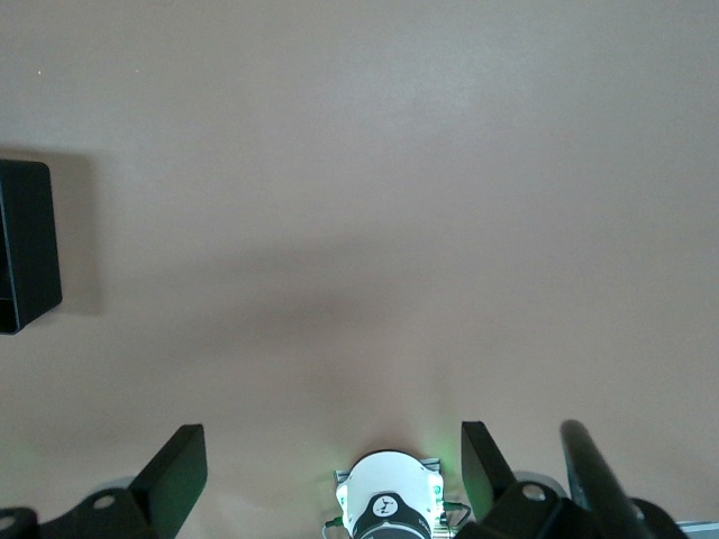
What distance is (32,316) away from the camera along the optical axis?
0.624 m

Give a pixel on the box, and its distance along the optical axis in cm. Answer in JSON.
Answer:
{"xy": [24, 241], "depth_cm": 59.5}

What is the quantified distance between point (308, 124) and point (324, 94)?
0.045m

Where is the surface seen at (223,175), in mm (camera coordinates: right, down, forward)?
(-205, -141, 640)

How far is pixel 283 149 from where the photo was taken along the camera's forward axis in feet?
2.056

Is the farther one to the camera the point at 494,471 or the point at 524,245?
the point at 524,245

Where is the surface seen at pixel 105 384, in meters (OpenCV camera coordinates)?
(-0.441, 0.195, 0.740)

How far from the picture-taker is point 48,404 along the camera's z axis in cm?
75.4

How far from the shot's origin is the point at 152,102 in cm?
61.6

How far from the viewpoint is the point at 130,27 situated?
591mm

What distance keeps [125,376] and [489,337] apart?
612 mm

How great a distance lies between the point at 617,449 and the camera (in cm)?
73.9

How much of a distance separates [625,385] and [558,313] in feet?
0.575

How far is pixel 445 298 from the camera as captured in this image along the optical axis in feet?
2.223

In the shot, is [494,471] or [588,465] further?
[588,465]

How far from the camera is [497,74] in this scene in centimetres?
59.1

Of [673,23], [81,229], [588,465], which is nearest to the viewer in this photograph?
[588,465]

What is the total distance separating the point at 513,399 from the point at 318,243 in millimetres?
412
